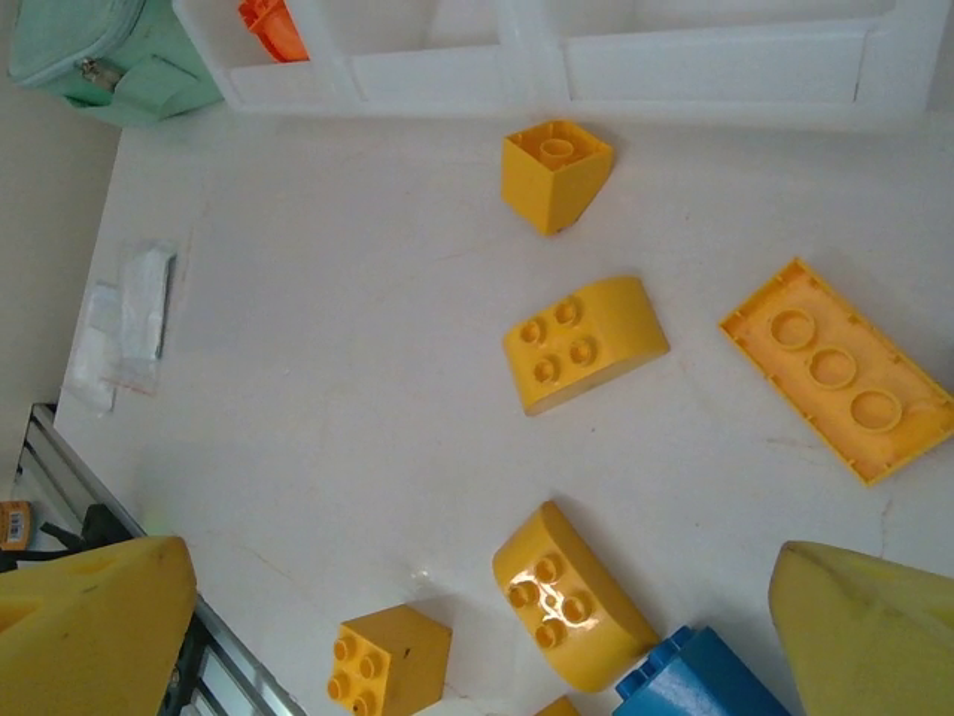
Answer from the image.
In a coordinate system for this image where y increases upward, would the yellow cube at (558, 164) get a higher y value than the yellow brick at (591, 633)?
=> yes
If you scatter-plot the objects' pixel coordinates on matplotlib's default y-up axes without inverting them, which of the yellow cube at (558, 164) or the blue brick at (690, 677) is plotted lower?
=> the yellow cube
